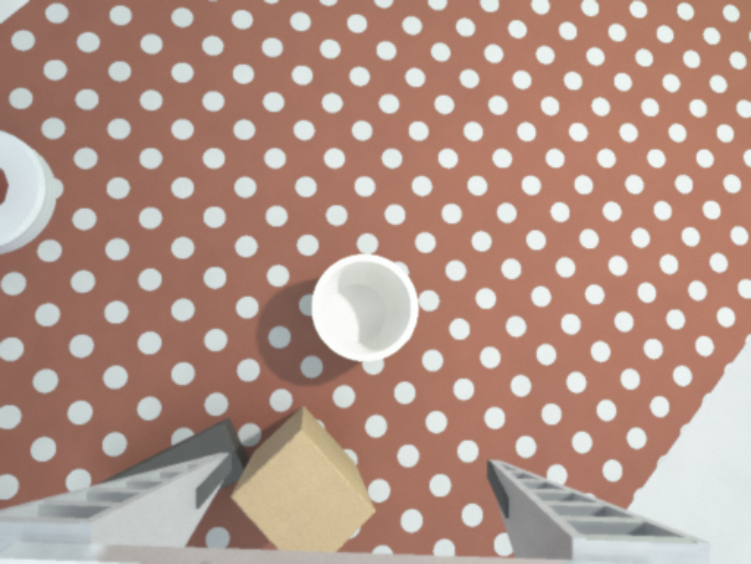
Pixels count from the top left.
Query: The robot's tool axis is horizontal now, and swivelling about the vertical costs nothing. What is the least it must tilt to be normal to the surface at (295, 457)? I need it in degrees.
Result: About 90 degrees
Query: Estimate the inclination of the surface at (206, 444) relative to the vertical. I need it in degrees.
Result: About 90 degrees
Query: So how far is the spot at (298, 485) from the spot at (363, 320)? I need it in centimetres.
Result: About 16 centimetres
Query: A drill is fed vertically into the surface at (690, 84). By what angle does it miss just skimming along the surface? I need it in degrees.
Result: About 90 degrees
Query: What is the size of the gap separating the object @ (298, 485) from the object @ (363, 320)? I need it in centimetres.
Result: About 5 centimetres
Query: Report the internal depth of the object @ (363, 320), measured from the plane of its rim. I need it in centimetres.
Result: About 5 centimetres
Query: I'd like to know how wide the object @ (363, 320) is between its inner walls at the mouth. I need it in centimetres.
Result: About 6 centimetres
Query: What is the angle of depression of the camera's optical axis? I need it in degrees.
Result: About 80 degrees
